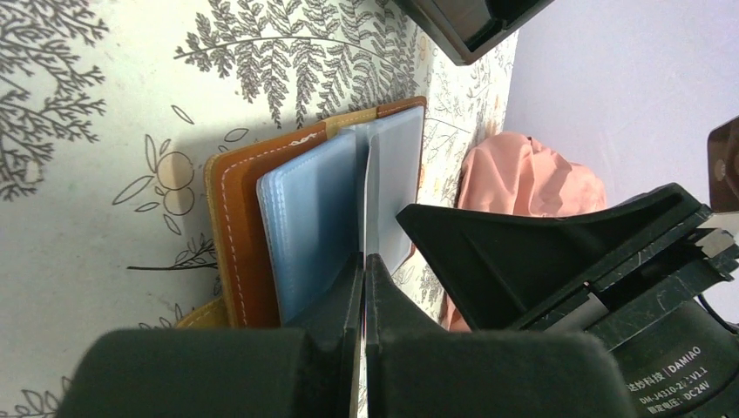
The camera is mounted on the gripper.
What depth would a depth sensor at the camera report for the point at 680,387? 13.9 centimeters.
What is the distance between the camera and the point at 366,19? 16.2 centimeters.
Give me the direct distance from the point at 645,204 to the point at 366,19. 13.8 centimeters.
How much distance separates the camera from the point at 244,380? 3.1 centimeters.
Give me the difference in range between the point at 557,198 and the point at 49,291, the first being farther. 32.4 centimeters.
